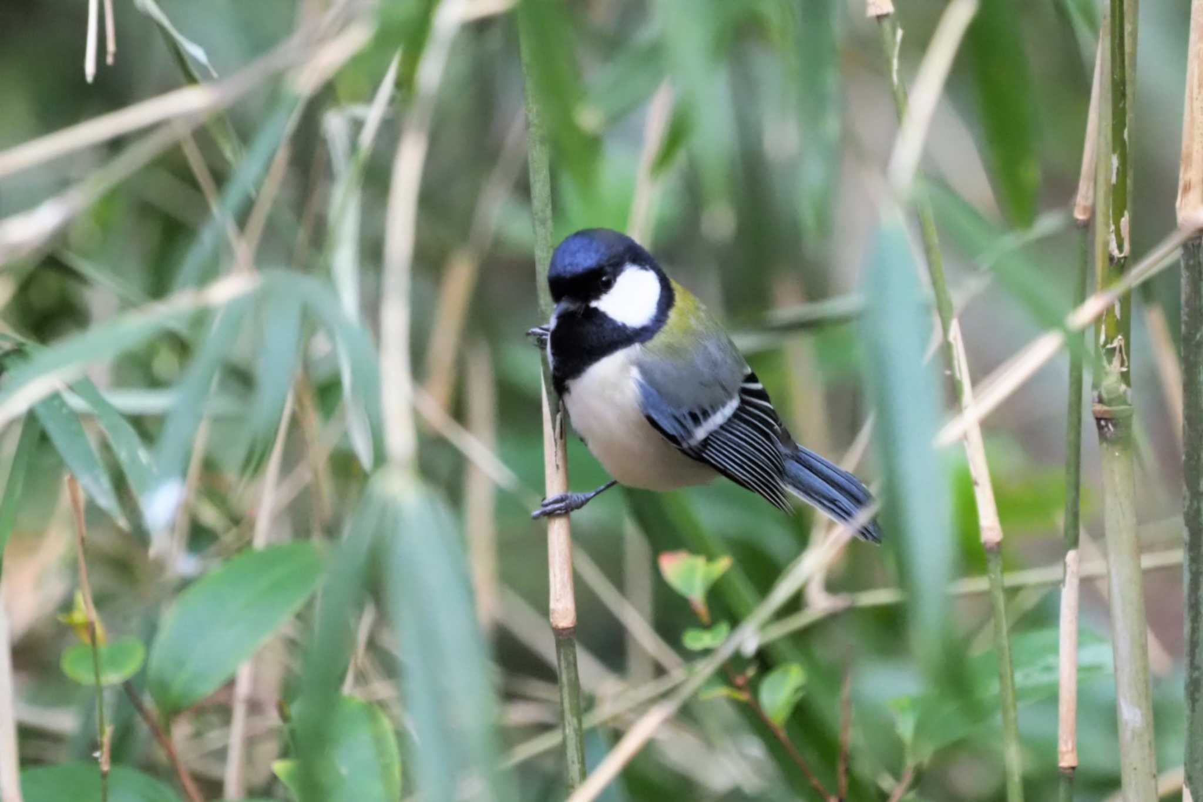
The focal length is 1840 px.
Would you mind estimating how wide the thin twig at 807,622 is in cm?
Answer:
0.4 centimetres wide.
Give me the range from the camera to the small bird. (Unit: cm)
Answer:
Estimated at 61.9 centimetres.
